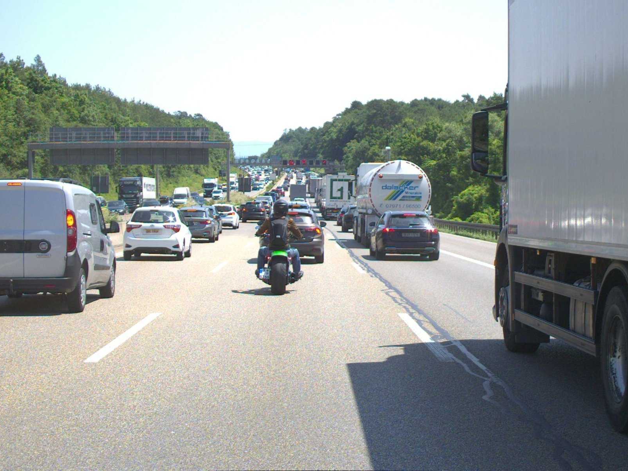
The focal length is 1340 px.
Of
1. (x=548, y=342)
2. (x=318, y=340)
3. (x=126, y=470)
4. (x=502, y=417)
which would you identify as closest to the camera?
(x=126, y=470)

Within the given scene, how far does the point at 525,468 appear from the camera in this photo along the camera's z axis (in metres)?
7.89

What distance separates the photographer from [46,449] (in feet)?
27.9

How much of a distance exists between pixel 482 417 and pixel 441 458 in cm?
165

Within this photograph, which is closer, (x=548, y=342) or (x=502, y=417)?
(x=502, y=417)

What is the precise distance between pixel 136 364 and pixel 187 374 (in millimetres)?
909

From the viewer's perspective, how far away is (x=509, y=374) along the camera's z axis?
40.9 ft

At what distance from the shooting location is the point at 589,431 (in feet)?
30.5

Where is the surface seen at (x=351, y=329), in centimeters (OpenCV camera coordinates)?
(47, 116, 1659)

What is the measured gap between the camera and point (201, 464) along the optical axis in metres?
7.91

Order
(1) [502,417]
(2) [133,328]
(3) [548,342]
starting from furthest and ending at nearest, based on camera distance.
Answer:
(2) [133,328]
(3) [548,342]
(1) [502,417]

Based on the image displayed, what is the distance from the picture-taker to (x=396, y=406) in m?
10.3

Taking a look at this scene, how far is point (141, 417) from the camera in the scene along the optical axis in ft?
32.2

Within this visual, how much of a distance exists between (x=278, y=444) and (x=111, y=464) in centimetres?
123

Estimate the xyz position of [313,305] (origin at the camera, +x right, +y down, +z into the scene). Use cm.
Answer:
(-1, 106, 2056)

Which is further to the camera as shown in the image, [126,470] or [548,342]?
[548,342]

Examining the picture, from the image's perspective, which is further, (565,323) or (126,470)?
(565,323)

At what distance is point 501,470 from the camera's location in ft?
25.8

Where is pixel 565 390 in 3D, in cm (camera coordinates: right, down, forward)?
(212, 130, 1138)

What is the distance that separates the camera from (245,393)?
36.1ft

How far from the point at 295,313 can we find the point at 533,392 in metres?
8.14

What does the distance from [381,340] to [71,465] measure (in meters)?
7.73

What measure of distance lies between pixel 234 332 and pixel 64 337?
2034mm
